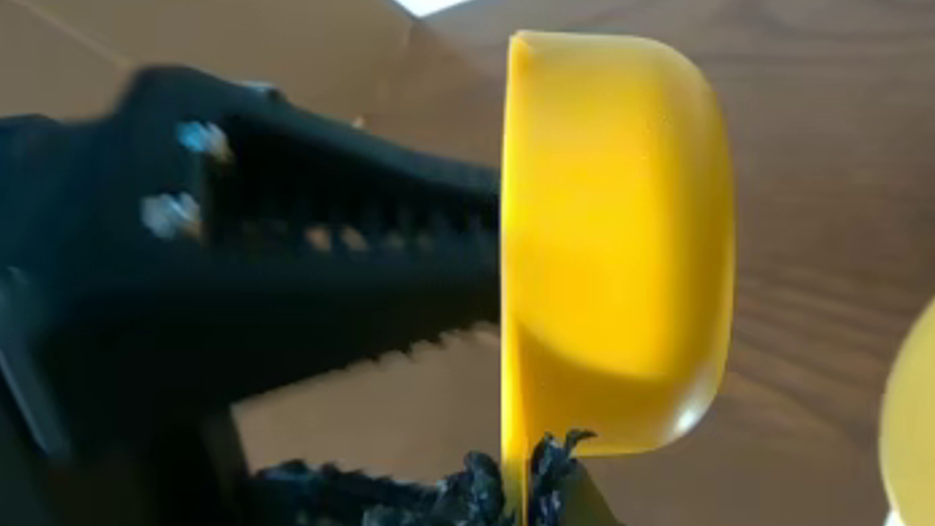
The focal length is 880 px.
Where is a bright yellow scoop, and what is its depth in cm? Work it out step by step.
Position in the image: (618, 182)
Opposite edges: (618, 39), (618, 451)
Span in pixels = 451 - 39 = 412 px
Physical span ≈ 5.1 cm
Depth = focal length × physical span / span in pixels = 880 × 5.1 / 412 = 10.9 cm
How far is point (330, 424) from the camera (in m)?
0.685
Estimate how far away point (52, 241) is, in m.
0.087
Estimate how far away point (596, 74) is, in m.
0.107
